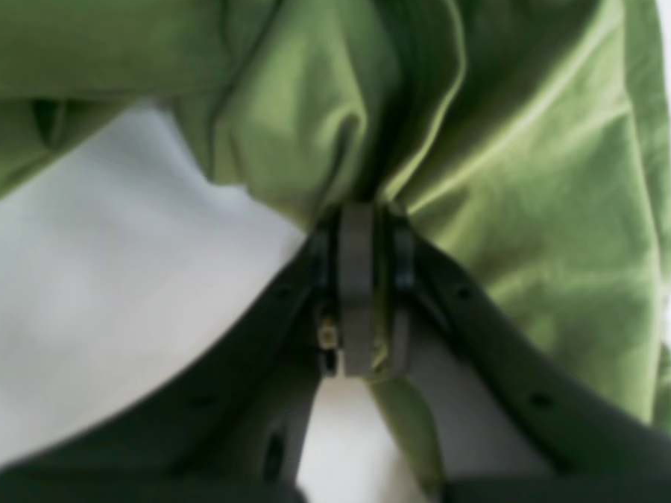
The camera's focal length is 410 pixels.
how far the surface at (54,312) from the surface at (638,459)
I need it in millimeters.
Going straight from the surface at (54,312) to the surface at (638,459) covers 176mm.

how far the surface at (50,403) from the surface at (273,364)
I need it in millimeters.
Going straight from the surface at (50,403) to the surface at (273,364) covers 132mm.

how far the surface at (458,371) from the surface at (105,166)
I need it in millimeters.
Going straight from the surface at (458,371) to the surface at (105,166) covers 144mm.

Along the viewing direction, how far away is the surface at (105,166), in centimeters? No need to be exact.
The distance between the lens and the surface at (105,166) is 16cm.

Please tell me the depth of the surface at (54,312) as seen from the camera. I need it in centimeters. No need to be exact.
From where the picture was taken, the surface at (54,312) is about 16cm away.

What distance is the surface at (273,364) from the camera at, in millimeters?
The estimated depth of the surface at (273,364) from the camera is 68mm.

